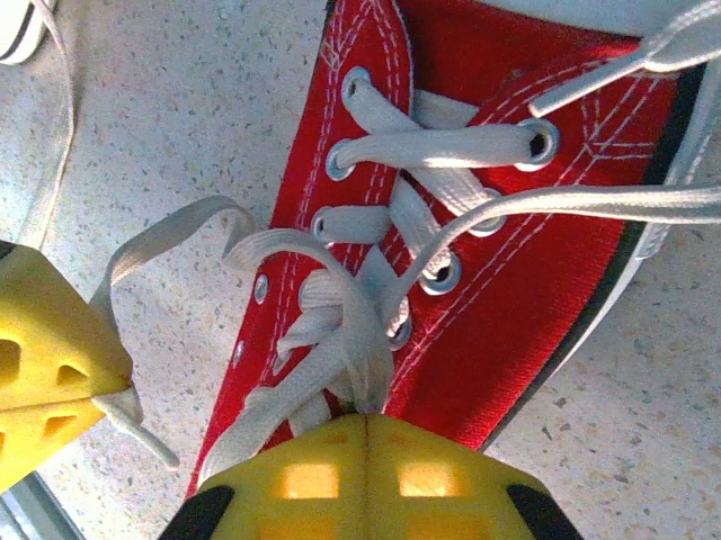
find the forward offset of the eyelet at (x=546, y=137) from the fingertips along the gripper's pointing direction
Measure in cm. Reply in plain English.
Moving straight along its axis, the tool tip reaches the level of the eyelet at (x=546, y=137) after 1.9 cm.
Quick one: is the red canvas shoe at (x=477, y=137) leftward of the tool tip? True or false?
False
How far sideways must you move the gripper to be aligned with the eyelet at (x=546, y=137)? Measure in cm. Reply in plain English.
The lateral move that lines the hand up with the eyelet at (x=546, y=137) is 3.4 cm to the right.
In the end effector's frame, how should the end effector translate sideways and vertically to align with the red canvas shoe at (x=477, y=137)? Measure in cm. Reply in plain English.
Aligning the claw with the red canvas shoe at (x=477, y=137) in the tool frame takes 2.1 cm to the right and 5.8 cm up.
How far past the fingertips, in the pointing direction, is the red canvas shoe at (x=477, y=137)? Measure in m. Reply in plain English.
In the pointing direction, the distance still to close between the jaws and the red canvas shoe at (x=477, y=137) is 0.020 m.
